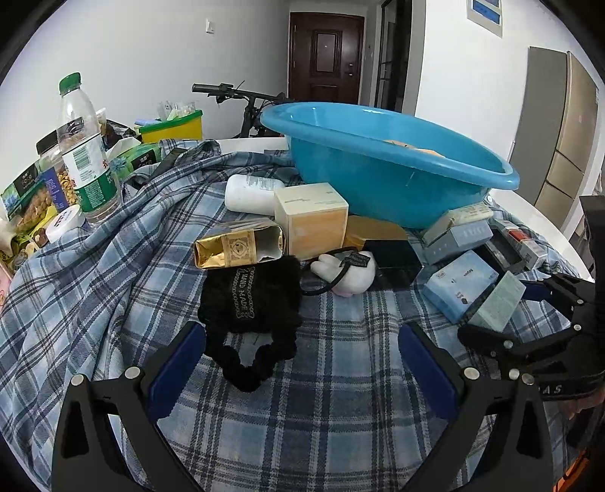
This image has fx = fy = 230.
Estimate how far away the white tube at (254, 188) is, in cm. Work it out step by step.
Actual span ≈ 3.8 cm
Endpoints: (251, 213), (257, 176)
Apparent span = √((257 − 251)² + (213 − 176)²) = 37 px
Depth = focal length × actual span ÷ apparent span = 230 × 3.8 ÷ 37 = 23.6 cm
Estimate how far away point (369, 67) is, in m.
2.416
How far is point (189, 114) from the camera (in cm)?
37.4
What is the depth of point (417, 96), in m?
1.125
